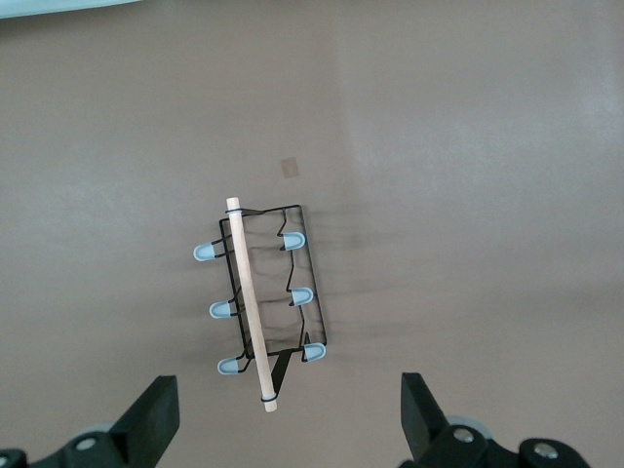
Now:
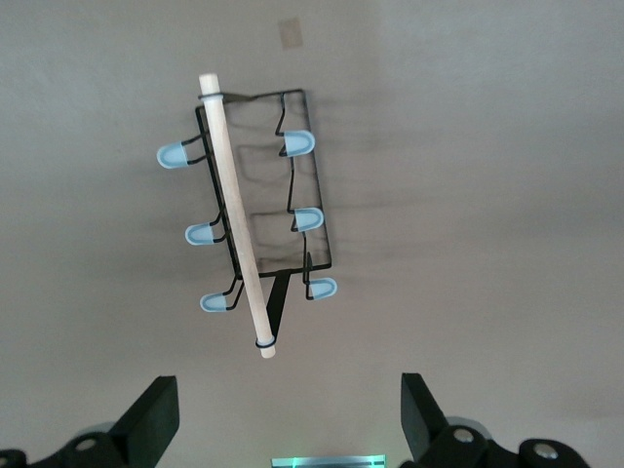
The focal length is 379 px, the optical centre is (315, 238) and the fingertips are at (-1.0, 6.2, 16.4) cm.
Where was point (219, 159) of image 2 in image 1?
[238, 251]
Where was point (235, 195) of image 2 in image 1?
[248, 277]
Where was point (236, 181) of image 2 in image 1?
[249, 268]
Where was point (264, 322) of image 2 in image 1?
[268, 379]
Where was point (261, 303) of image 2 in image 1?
[266, 365]
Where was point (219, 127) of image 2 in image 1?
[239, 230]
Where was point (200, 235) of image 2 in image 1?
[220, 310]
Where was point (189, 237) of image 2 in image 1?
[212, 312]
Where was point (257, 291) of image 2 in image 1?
[263, 352]
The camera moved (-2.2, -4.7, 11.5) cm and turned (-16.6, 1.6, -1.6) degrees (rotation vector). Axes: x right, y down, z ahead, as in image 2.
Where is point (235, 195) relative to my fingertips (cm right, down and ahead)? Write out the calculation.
Same point in image 1: (248, 277)
Lens distortion: small
Without the rotation = (248, 277) rotated by (16.6, -1.6, 1.6) degrees = (236, 164)
Disparity in y = 164 - 195 = -31 px
Pixels from centre = 164 - 238 = -74 px
Depth = (focal length × move down - pixels from centre × move ahead) / disparity = (379 × (-4.7) - (-74) × 11.5) / (-31) = (-1781.3 - (-851)) / (-31) = -930.3 / (-31) = 30.0 cm
Right of the camera = (x - centre x) × depth / focal length = (235 - 315) × 30.0 / 379 = -6.3 cm
Down from the camera = (y - centre y) × depth / focal length = (195 - 238) × 30.0 / 379 = -3.4 cm
Offset = (right, down, depth) - fingertips = (-6.3, -3.4, 30.0) - (-1.0, 6.2, 16.4) = (-5.3, -9.6, 13.6) cm
Is that point where the fingertips would close? no
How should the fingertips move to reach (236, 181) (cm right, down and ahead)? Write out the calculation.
Same point in image 1: (249, 268)
Lens distortion: small
Without the rotation = (249, 268) rotated by (16.6, -1.6, 1.6) degrees = (237, 155)
Disparity in y = 155 - 181 = -26 px
Pixels from centre = 155 - 238 = -83 px
Depth = (focal length × move down - pixels from centre × move ahead) / disparity = (379 × (-4.7) - (-83) × 11.5) / (-26) = (-1781.3 - (-954.5)) / (-26) = -826.8 / (-26) = 31.8 cm
Right of the camera = (x - centre x) × depth / focal length = (236 - 315) × 31.8 / 379 = -6.6 cm
Down from the camera = (y - centre y) × depth / focal length = (181 - 238) × 31.8 / 379 = -4.8 cm
Offset = (right, down, depth) - fingertips = (-6.6, -4.8, 31.8) - (-1.0, 6.2, 16.4) = (-5.6, -11.0, 15.4) cm
Is that point where the fingertips would close? no
